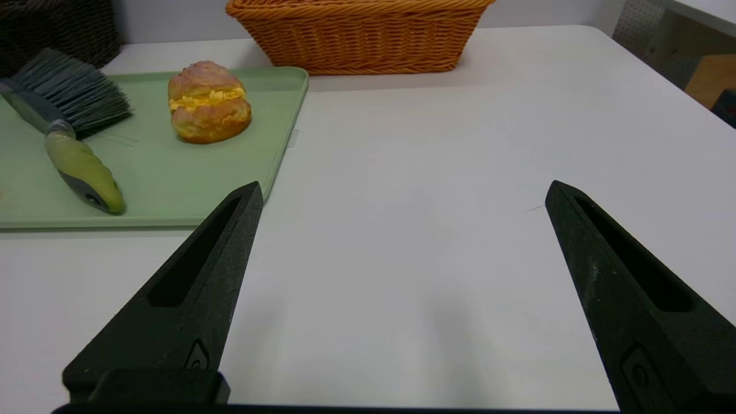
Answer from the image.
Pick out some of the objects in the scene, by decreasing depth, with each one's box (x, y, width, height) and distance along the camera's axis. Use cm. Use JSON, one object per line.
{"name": "brown wicker basket", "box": [226, 0, 269, 75], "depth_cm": 40.6}
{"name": "brush with green handle", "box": [0, 49, 132, 164], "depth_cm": 35.2}
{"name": "green cutting board", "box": [0, 67, 308, 162], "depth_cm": 30.7}

